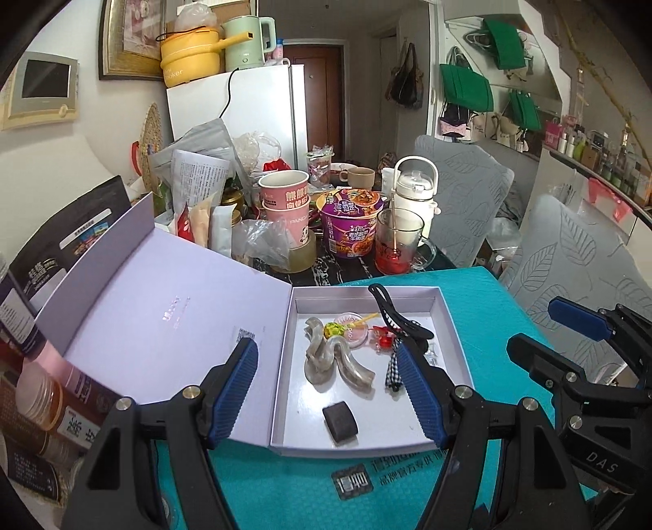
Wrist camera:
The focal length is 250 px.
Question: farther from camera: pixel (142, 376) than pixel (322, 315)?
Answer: no

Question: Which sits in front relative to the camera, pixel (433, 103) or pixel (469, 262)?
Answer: pixel (469, 262)

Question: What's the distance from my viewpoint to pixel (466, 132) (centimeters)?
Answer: 134.6 centimeters

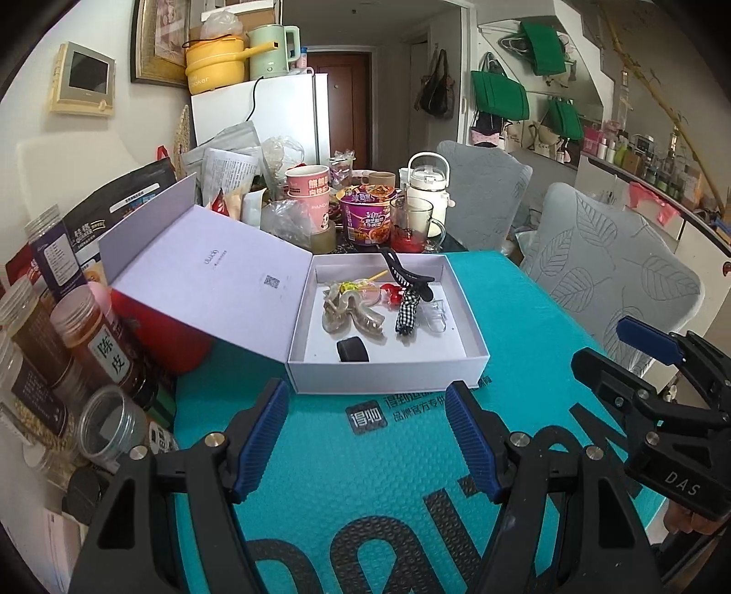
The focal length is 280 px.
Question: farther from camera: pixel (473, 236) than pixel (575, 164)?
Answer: no

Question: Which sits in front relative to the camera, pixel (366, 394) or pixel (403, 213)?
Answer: pixel (366, 394)

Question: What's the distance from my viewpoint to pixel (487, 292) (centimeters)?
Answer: 43.6 centimeters

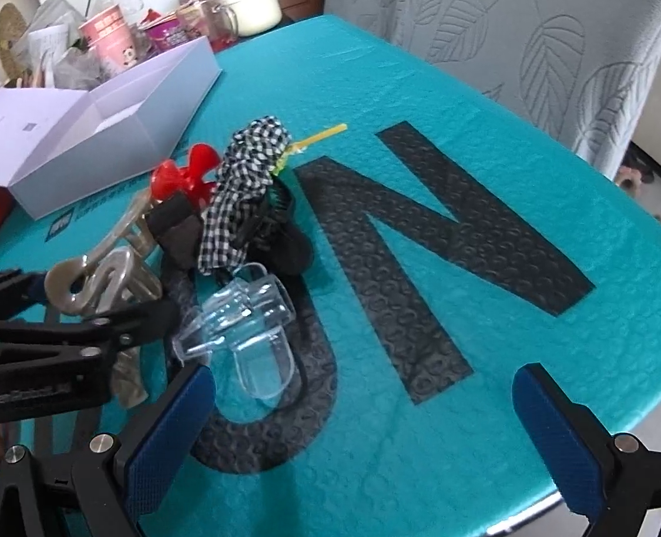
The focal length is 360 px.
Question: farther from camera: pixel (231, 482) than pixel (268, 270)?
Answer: no

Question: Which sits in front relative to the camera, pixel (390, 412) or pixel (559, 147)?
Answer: pixel (390, 412)

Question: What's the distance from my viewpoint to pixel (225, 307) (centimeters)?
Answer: 14.3 centimeters

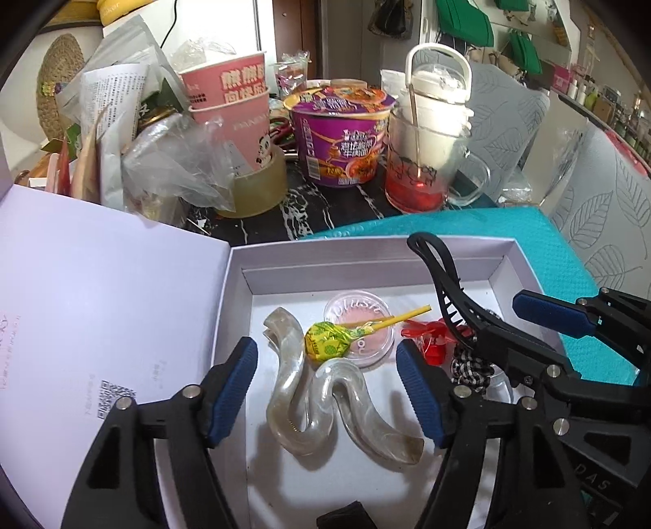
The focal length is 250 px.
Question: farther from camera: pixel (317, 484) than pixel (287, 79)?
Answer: no

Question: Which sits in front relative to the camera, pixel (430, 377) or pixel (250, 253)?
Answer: pixel (430, 377)

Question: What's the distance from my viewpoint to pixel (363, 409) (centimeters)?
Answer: 11.0 centimeters

